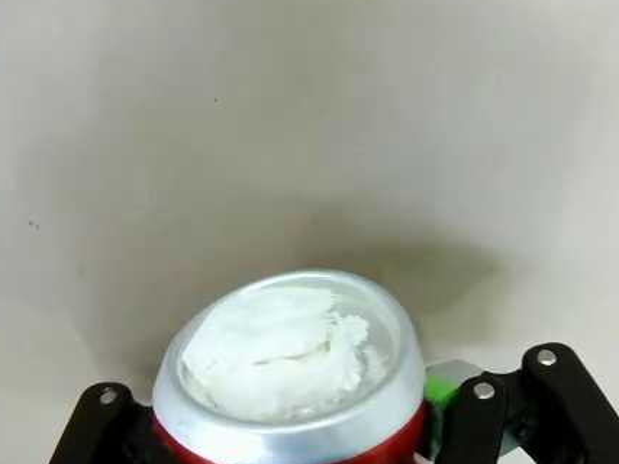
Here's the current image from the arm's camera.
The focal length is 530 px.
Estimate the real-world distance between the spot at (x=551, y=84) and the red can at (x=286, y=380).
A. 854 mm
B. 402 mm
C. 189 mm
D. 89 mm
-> D
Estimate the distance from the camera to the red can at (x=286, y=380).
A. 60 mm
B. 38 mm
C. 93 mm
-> C
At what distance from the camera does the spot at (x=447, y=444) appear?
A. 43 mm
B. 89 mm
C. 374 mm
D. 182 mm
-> B
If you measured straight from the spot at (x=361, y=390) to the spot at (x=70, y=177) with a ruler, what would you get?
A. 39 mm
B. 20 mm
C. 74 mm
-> C
